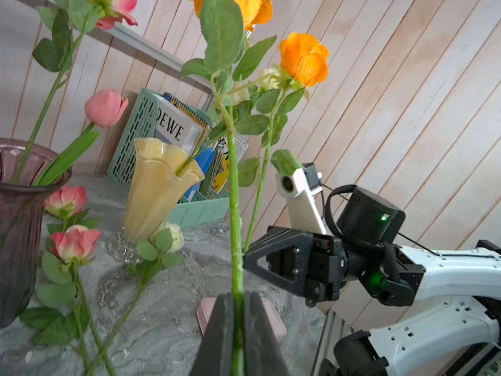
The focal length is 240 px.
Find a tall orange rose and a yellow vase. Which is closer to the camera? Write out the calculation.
Tall orange rose: at (303, 53), depth ≈ 28.9 cm
Yellow vase: at (158, 189), depth ≈ 44.7 cm
Depths: 28.9 < 44.7
Answer: tall orange rose
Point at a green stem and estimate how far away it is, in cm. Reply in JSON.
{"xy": [107, 343], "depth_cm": 35.5}
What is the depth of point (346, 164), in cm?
75.3
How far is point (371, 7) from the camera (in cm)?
73.3
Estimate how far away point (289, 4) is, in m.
0.84
